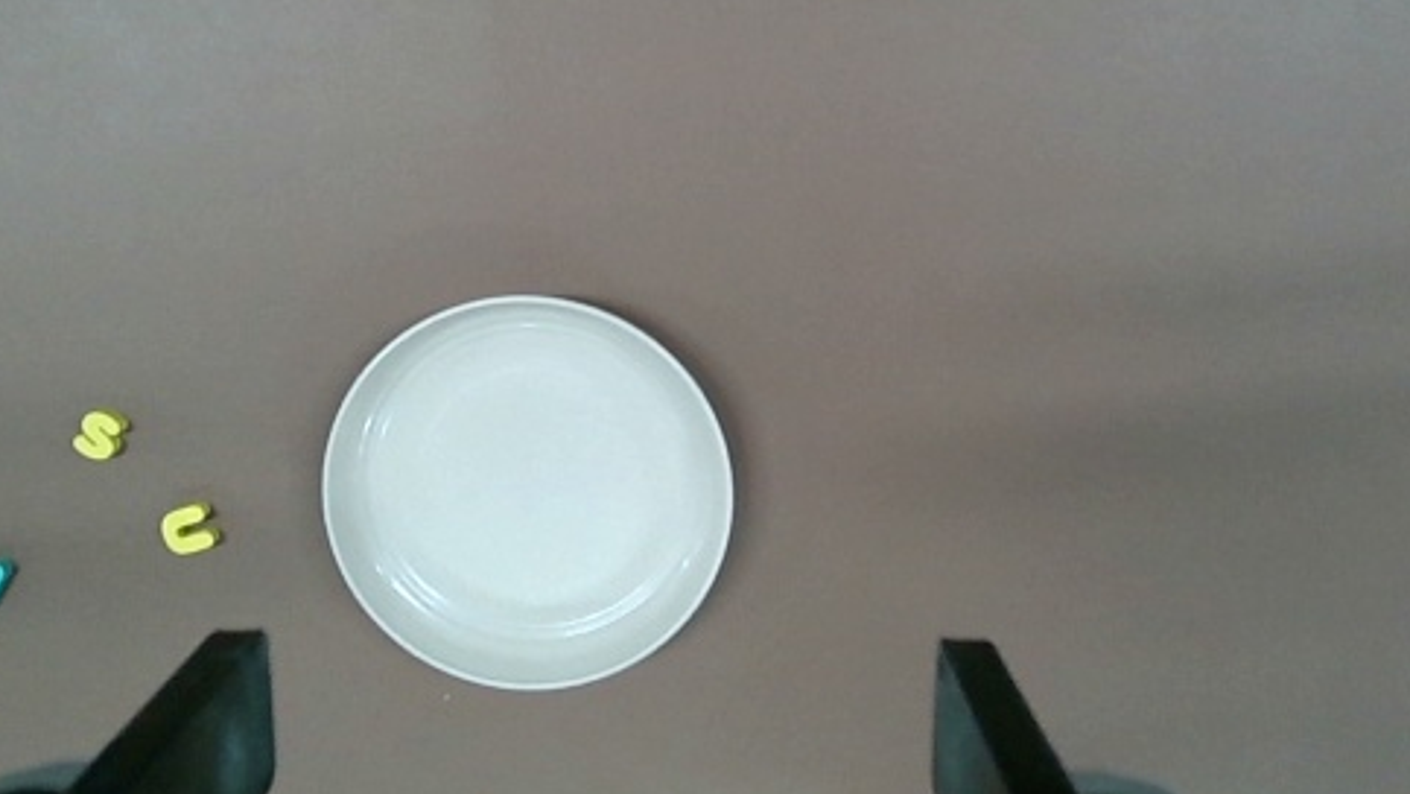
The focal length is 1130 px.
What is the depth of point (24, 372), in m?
0.565
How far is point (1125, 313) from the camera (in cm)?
54.7
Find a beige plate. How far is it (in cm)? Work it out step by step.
Position in the image: (526, 491)
Opposite edges: (322, 493), (734, 493)
Span in the image = 734 - 322 = 412 px
Physical span ~ 19.9 cm
Distance = focal length * physical span / span in the image = 1130 * 19.9 / 412 = 54.6 cm
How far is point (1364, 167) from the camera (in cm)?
53.4
